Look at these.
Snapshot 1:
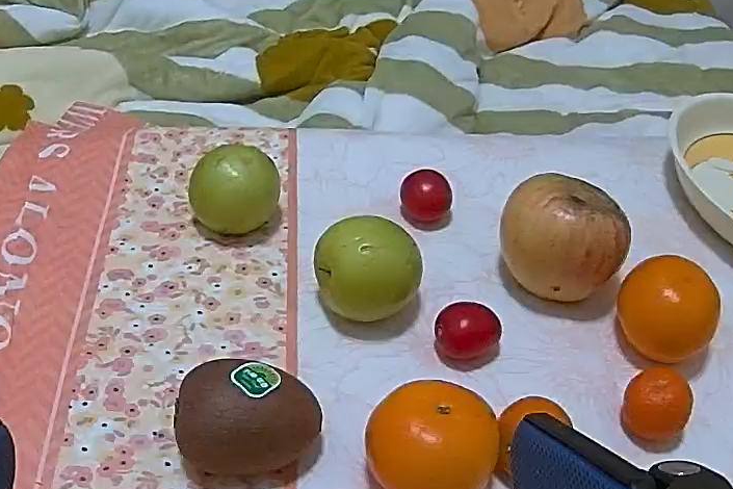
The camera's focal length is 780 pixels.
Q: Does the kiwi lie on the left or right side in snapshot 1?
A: left
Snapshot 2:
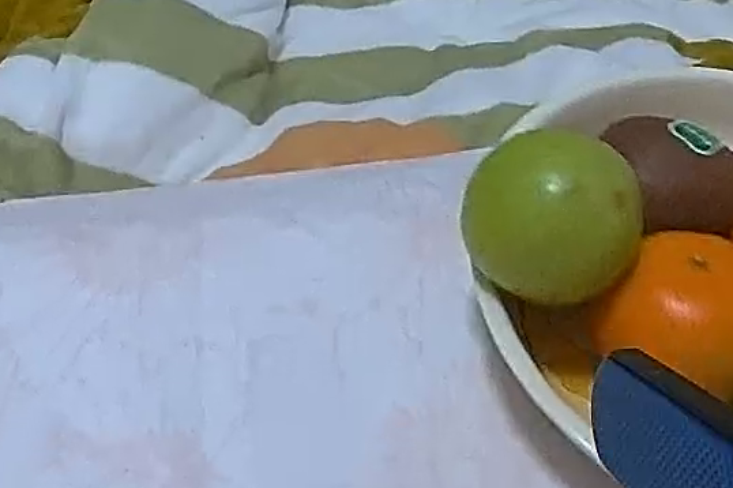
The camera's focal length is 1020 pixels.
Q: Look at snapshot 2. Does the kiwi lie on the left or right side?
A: right
